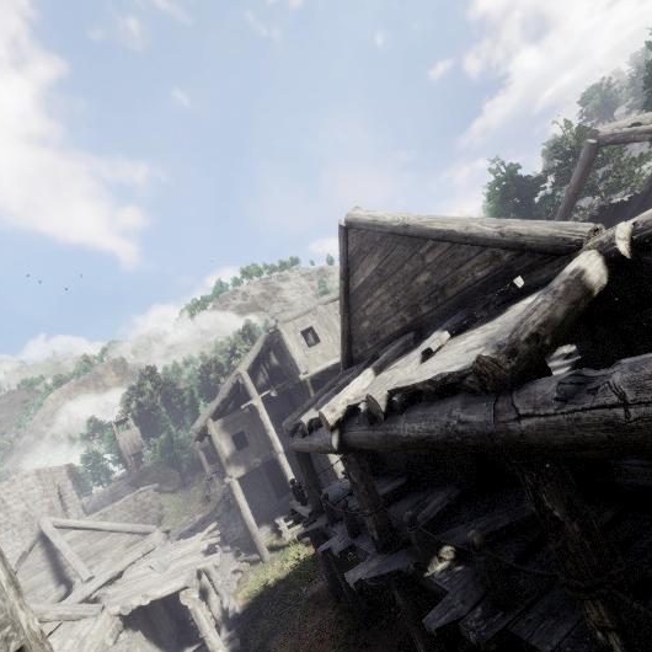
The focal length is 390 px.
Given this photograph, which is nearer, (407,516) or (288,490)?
(407,516)

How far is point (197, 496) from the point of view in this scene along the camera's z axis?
3958 centimetres

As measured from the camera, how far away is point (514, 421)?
318 centimetres

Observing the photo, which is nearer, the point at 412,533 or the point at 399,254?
the point at 412,533

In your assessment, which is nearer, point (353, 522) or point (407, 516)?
point (407, 516)

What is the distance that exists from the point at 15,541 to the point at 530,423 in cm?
3285

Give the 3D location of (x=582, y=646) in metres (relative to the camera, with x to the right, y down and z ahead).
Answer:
(2.30, 2.87, 3.44)

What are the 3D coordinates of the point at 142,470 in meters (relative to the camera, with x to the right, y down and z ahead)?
(-25.24, 19.92, 53.83)

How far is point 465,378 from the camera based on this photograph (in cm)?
394

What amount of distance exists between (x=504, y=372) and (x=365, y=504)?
14.7ft

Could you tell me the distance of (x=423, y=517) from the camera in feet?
23.4

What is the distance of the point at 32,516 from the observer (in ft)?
82.8

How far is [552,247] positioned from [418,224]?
2429 mm

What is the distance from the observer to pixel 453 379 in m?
4.10

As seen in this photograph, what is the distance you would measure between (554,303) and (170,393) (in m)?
79.5

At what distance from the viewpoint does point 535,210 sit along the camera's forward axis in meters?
30.2

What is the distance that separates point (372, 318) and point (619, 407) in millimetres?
7345

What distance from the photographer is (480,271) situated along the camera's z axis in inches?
237

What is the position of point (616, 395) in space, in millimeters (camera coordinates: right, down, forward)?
(1774, 426, 2377)

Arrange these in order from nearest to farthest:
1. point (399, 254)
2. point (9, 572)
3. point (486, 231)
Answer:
point (9, 572)
point (486, 231)
point (399, 254)

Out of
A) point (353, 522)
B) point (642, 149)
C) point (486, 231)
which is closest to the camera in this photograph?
point (486, 231)

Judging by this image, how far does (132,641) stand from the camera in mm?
4172

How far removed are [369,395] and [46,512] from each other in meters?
29.6
